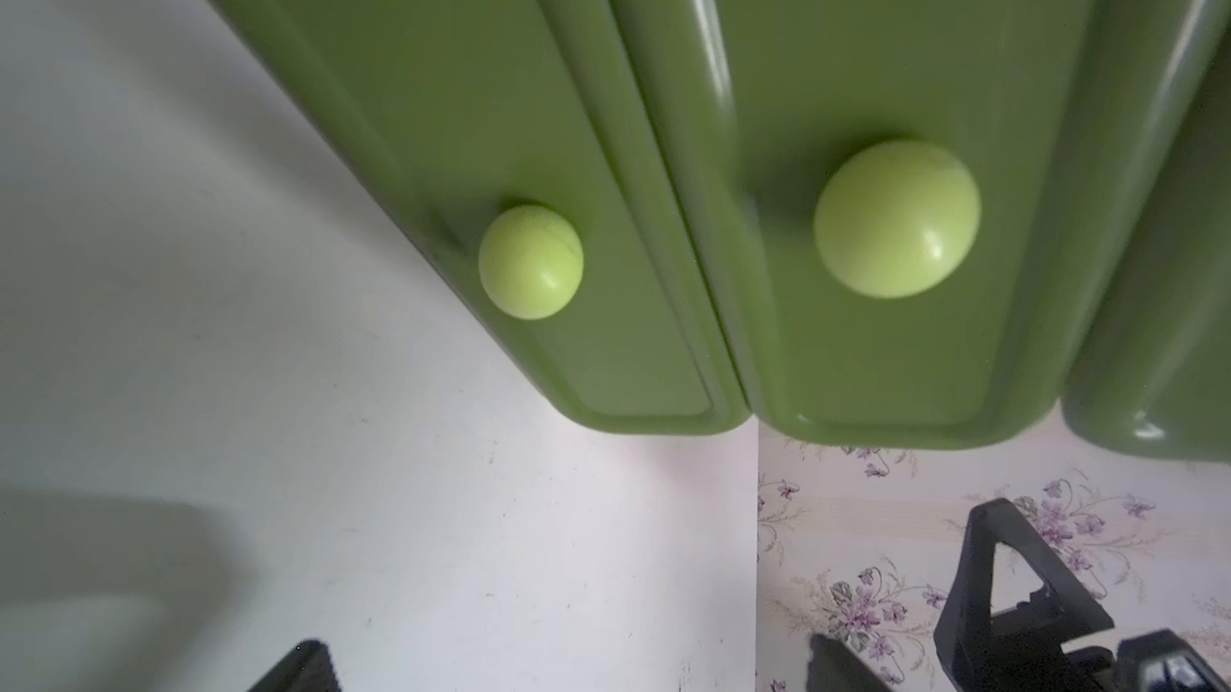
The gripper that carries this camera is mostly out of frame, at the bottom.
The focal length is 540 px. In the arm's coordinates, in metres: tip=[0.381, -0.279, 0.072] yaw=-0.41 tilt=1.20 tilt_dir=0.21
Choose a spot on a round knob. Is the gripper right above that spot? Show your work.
Round knob: pixel (897, 212)
Going straight down, the gripper lands at: (342, 615)
Offset right in the picture ≈ 0.006 m
Offset up in the picture ≈ 0.070 m
Picture right, in the arm's axes = (cos(yaw), sin(yaw)) = (cos(-0.41), sin(-0.41)) = (0.917, -0.399)
Picture up, in the arm's axes = (-sin(yaw), cos(yaw)) = (0.399, 0.917)
Move = offset right × picture right + offset up × picture up = 0.006 × (0.917, -0.399) + 0.070 × (0.399, 0.917) = (0.033, 0.062) m
New position = tip + move = (0.381, -0.279) + (0.033, 0.062) = (0.414, -0.217) m
Length of the move = √(0.033² + 0.062²) = 0.070 m
Lined up (within 0.02 m)? 0.070 ≥ 0.02, so no
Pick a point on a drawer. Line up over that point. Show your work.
Drawer: pixel (467, 91)
Going straight down, the gripper lands at: (342, 615)
Offset right in the picture ≈ -0.015 m (as if seen from straight overhead; perspective puts the point's pixel right of the landing spot)
Offset up in the picture ≈ 0.096 m
Picture right, in the arm's axes = (cos(yaw), sin(yaw)) = (cos(-0.41), sin(-0.41)) = (0.917, -0.399)
Picture up, in the arm's axes = (-sin(yaw), cos(yaw)) = (0.399, 0.917)
Move = offset right × picture right + offset up × picture up = -0.015 × (0.917, -0.399) + 0.096 × (0.399, 0.917) = (0.025, 0.094) m
New position = tip + move = (0.381, -0.279) + (0.025, 0.094) = (0.406, -0.185) m
Length of the move = √(0.025² + 0.094²) = 0.097 m
Already lined up (within 0.02 m)? 0.097 ≥ 0.02, so no
